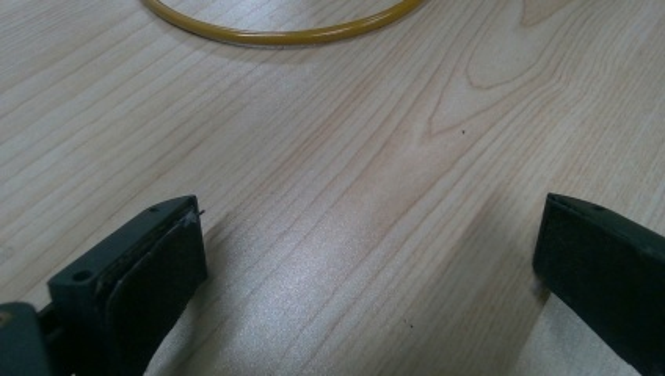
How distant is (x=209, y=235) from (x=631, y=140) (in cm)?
14.1

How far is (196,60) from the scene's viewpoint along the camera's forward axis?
0.437 ft

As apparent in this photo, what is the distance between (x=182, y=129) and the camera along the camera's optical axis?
0.389 feet

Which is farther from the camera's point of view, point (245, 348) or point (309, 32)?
point (309, 32)

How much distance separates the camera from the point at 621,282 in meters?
0.060

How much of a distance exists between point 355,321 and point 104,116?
0.368 feet

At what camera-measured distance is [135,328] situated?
0.061 meters

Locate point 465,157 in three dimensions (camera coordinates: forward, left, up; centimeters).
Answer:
(11.1, -4.3, 1.0)

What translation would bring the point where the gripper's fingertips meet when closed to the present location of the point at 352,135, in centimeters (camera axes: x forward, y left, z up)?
(0.3, 0.3, 2.5)

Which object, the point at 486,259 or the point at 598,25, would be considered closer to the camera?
the point at 486,259

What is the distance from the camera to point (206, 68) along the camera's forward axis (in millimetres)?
131

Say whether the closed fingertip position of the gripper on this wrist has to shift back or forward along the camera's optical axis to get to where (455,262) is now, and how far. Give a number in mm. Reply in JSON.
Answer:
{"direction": "back", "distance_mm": 17}

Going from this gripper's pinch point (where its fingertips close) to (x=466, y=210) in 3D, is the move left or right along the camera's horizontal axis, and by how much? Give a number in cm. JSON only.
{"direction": "right", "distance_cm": 3.1}

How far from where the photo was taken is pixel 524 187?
10.6 cm

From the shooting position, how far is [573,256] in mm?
70

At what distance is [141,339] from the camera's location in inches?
2.45

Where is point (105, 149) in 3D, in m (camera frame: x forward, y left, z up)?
(0.115, 0.077, 0.013)

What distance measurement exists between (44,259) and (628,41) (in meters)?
0.220

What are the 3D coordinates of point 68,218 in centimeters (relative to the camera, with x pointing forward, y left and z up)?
(10.4, 8.2, -0.9)

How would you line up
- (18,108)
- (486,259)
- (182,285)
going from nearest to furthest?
(182,285) → (486,259) → (18,108)

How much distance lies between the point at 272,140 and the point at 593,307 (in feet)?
0.315

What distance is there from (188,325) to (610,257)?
0.316ft

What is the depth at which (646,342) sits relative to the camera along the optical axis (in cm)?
5.9

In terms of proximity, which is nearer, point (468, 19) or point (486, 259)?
point (486, 259)

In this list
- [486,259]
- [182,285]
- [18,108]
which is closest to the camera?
[182,285]

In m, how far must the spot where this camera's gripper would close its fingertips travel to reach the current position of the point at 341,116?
0.034

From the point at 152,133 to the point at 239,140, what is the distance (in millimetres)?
31
